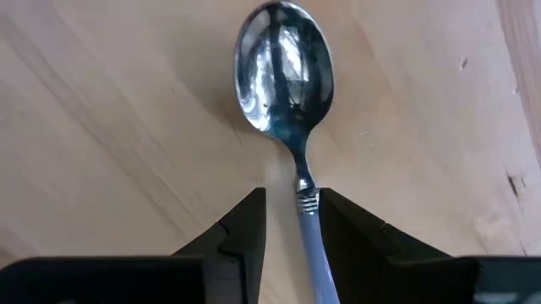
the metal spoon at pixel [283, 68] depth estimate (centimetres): 9.2
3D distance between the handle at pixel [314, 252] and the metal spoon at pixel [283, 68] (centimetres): 8.8
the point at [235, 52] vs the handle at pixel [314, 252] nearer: point at [235, 52]
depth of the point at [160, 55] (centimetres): 10.4
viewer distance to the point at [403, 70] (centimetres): 11.1
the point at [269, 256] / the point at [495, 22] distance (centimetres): 14.1
